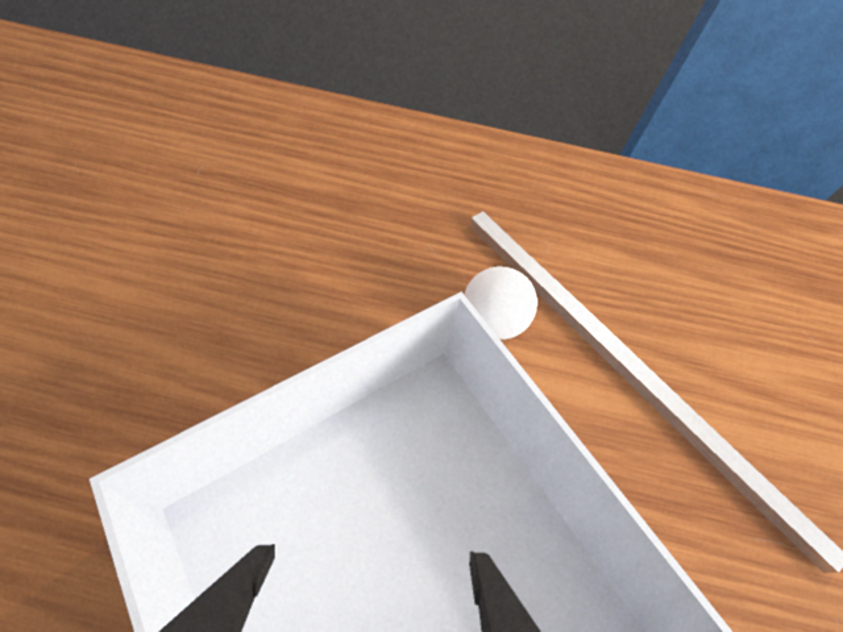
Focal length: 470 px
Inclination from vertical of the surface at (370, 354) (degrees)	0 deg
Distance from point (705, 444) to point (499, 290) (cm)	14.1 cm
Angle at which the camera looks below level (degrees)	58 deg
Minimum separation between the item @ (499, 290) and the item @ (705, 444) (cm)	2.1 cm
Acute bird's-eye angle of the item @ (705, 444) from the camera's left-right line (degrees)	52 deg
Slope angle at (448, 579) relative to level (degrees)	0 deg
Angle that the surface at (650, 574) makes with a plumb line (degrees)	0 deg
